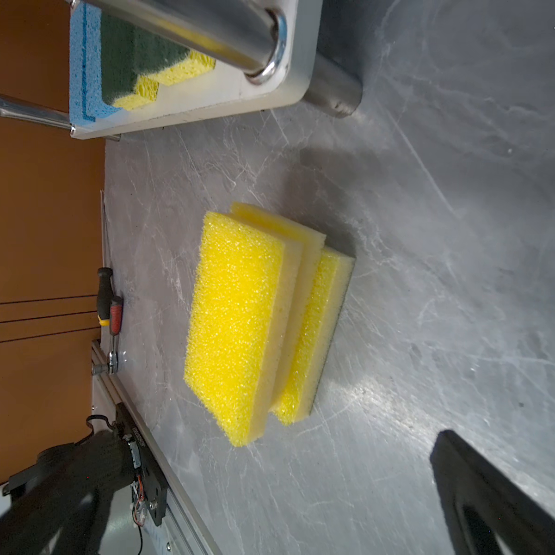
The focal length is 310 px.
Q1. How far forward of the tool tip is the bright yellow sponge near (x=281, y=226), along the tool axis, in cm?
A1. about 10.8 centimetres

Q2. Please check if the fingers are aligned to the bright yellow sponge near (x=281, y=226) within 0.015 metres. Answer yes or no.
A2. no

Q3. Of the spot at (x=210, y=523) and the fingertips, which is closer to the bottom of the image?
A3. the spot at (x=210, y=523)

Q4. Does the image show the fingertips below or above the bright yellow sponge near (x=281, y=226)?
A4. below

